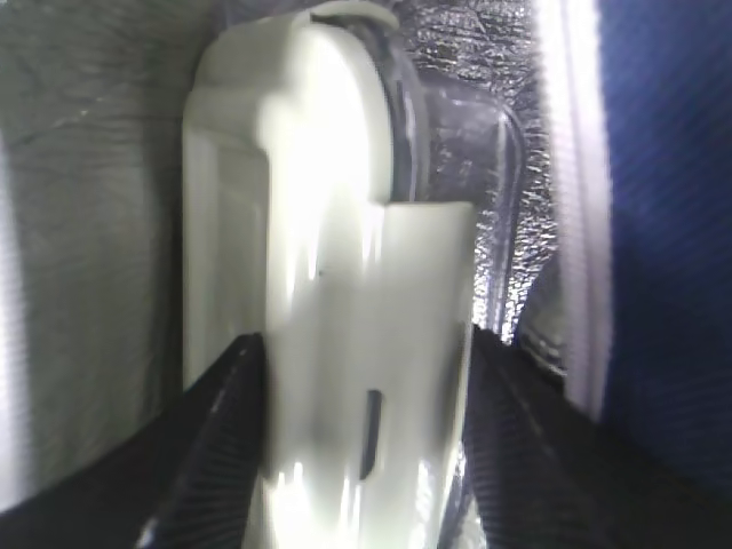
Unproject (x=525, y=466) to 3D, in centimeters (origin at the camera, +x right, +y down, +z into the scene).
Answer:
(2.3, 3.1, 8.2)

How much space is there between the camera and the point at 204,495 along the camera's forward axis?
0.256 feet

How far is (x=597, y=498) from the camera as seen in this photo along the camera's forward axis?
64 millimetres

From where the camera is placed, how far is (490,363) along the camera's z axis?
0.10 metres

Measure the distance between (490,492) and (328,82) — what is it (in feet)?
0.25

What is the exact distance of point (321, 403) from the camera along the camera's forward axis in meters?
0.10

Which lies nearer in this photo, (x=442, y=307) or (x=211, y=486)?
(x=211, y=486)

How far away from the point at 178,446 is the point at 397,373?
41 mm

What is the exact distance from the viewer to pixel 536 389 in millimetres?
92

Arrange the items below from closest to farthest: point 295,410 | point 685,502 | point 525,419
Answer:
point 685,502
point 525,419
point 295,410

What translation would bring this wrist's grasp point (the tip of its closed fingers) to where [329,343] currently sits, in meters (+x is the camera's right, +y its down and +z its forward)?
(-0.006, -0.009, -0.019)

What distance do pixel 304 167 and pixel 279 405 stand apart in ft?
0.15

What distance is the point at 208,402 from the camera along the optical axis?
88mm

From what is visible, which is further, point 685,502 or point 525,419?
point 525,419

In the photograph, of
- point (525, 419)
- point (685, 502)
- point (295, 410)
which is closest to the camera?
point (685, 502)

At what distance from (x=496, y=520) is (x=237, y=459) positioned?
0.151 feet

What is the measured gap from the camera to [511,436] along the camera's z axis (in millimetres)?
88

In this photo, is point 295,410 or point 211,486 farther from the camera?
point 295,410

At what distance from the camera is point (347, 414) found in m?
0.10

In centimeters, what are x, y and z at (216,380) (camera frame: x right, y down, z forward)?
(-2.6, 2.1, 9.5)

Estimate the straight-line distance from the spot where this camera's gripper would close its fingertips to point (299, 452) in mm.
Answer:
22

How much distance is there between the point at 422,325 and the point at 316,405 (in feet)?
0.08

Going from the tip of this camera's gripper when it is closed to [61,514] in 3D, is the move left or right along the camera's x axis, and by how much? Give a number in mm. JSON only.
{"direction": "left", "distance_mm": 32}

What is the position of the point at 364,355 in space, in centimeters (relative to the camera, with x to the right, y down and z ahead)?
(-0.1, 1.8, 10.2)

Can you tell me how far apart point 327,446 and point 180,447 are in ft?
0.12

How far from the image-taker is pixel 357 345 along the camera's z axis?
0.10 meters
